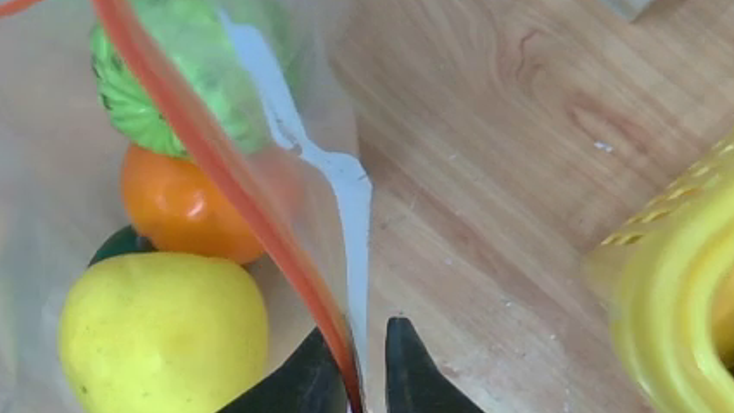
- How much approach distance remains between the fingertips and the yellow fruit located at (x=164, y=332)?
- 49 millimeters
